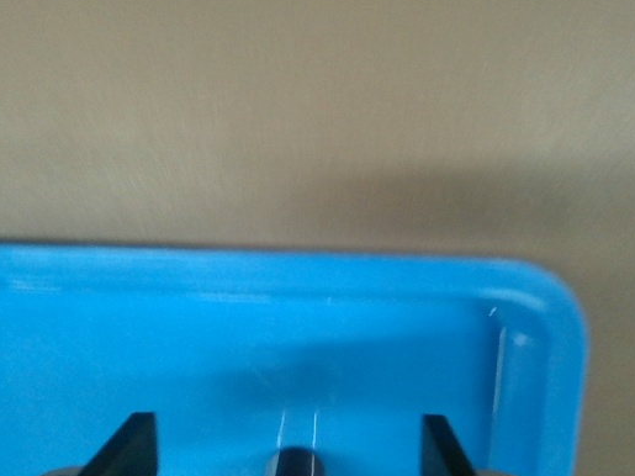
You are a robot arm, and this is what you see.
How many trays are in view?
Just one.
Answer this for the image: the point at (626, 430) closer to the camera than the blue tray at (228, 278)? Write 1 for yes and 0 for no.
0
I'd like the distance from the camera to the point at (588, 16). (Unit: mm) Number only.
207
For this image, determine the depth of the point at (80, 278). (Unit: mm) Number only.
190
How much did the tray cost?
Can't tell from the photo.
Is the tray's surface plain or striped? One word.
Plain
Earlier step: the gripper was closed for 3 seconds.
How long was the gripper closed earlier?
3 seconds.
